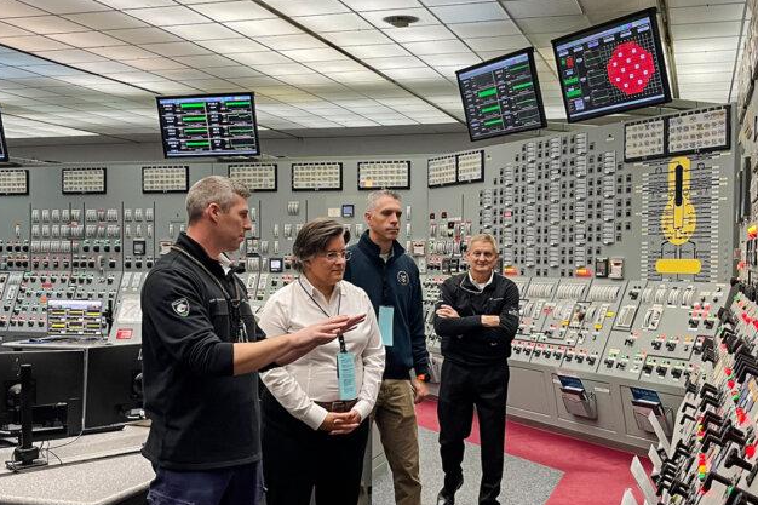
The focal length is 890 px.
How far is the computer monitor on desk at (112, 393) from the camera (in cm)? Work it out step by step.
Opposite edges: (112, 344), (112, 429)
True size ≈ 32.9 cm
Apparent size = 429 − 344 = 85 px
Depth = focal length × true size / apparent size = 890 × 32.9 / 85 = 344.5 cm
